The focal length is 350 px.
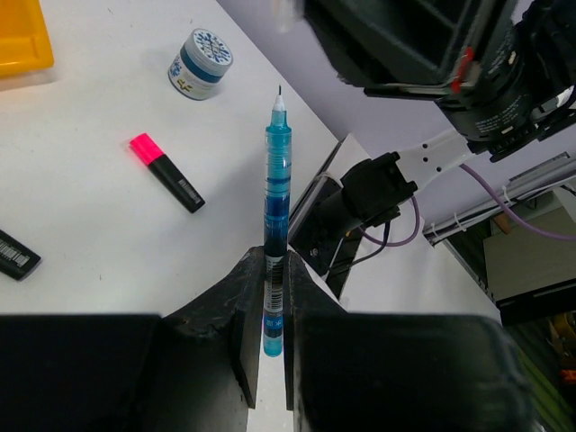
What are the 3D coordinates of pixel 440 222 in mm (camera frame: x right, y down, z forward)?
(346, 8, 798)

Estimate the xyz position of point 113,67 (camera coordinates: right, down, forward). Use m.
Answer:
(-0.215, -0.188, 0.433)

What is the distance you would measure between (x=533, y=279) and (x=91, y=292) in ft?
12.143

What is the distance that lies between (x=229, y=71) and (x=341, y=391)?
0.633 meters

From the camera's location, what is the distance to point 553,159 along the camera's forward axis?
65.6 centimetres

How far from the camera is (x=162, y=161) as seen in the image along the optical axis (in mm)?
397

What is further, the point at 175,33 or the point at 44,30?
the point at 175,33

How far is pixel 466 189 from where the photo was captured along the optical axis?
2.447 ft

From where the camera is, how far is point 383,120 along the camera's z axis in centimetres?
73.3

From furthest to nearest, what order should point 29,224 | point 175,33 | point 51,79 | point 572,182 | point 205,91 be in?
point 572,182, point 175,33, point 205,91, point 51,79, point 29,224

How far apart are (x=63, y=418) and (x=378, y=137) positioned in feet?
2.574

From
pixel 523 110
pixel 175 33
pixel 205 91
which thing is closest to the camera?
pixel 523 110

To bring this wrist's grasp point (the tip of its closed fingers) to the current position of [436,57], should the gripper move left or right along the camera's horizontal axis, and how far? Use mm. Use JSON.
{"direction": "right", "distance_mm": 70}

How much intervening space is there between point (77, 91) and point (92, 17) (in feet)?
0.444

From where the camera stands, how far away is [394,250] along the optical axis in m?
0.687

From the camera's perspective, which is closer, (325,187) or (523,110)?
(523,110)

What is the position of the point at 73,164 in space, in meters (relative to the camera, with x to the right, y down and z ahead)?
(-0.210, -0.054, 0.343)

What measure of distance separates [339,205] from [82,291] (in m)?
0.341

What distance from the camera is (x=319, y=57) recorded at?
2.311ft

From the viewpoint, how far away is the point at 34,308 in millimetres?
271

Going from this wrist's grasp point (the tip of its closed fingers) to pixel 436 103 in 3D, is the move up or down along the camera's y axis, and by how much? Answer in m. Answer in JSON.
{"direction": "up", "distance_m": 0.092}

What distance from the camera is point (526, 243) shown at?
11.456 ft

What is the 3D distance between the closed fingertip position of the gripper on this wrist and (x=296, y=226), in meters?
0.363

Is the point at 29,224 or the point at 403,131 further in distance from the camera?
the point at 403,131

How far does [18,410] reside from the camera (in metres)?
0.029

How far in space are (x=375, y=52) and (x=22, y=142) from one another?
12.99 inches

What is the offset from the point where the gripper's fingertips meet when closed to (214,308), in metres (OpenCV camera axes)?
(-0.012, 0.005, -0.065)
